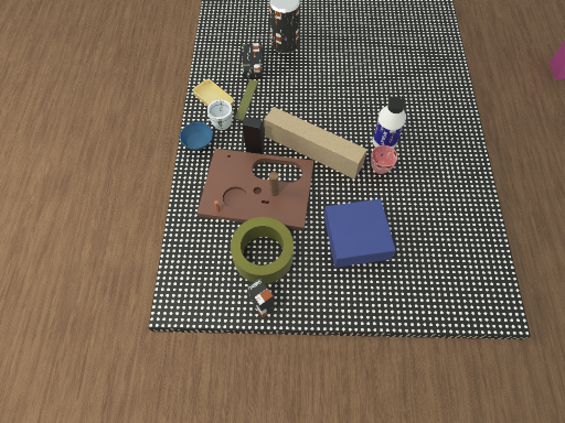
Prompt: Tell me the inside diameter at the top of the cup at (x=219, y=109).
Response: Roughly 4 cm

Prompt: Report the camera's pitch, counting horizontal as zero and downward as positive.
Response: Roughly 63°

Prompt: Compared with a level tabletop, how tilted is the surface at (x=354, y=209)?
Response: Roughly 0°

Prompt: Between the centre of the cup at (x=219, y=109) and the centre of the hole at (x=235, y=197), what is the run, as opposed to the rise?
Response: Roughly 20 cm

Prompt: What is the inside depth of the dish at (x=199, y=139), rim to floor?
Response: Roughly 2 cm

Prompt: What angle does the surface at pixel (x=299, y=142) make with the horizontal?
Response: Roughly 89°

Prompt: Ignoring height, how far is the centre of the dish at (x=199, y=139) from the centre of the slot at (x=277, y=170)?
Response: Roughly 19 cm

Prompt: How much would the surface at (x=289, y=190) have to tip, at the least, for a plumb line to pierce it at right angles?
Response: Roughly 0°

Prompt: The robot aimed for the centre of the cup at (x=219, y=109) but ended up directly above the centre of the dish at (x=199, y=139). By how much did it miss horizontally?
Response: Roughly 7 cm

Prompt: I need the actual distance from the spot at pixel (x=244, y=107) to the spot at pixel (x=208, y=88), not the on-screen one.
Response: Roughly 10 cm

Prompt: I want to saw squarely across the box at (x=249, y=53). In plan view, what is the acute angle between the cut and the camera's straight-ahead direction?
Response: Roughly 87°

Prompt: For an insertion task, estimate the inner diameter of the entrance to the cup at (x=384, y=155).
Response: Roughly 5 cm

